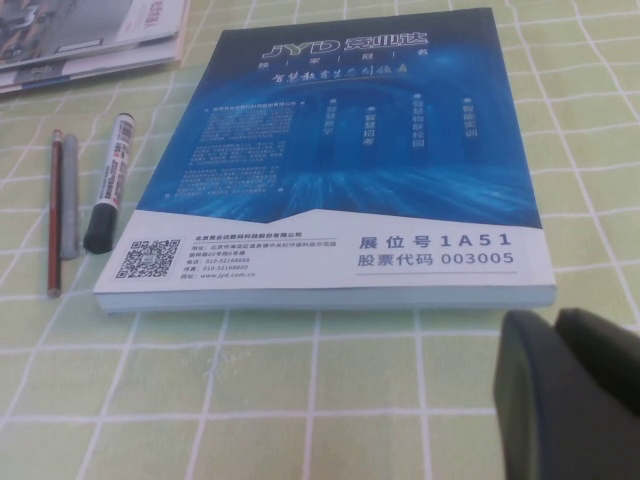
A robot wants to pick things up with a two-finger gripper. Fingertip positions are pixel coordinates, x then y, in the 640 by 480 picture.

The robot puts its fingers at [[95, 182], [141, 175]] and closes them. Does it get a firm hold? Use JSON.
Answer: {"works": true}

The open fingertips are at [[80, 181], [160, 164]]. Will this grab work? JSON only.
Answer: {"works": true}

